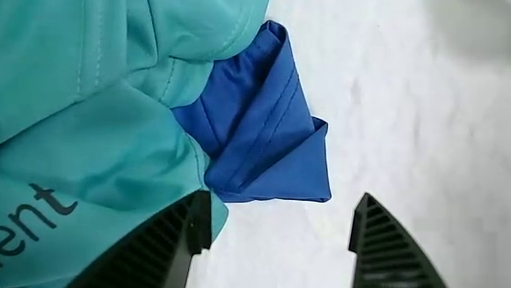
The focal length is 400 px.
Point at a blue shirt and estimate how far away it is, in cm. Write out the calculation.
Pixel: (265, 134)
Edges: (224, 60), (285, 199)
Size in pixels = sqrt((285 - 224)^2 + (199 - 60)^2) = 152 px
True size: about 7.3 cm
Distance = focal length * true size / size in pixels = 400 * 7.3 / 152 = 19.2 cm
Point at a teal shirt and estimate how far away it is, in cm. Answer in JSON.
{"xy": [63, 68], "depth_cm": 13.3}
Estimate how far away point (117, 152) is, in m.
0.157
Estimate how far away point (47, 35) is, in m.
0.136
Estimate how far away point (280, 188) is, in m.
0.183
